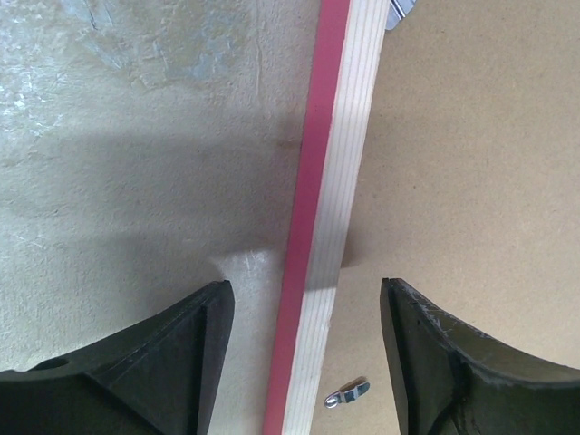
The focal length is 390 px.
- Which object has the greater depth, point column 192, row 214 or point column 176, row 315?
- Point column 192, row 214.
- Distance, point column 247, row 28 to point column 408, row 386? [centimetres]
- About 12.0 centimeters.
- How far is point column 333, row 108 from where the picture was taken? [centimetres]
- About 13.4 centimeters.
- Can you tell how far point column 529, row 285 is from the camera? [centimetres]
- About 23.2 centimeters.
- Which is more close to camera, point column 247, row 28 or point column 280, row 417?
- Point column 247, row 28.
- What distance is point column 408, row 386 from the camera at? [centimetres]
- About 11.0 centimeters.
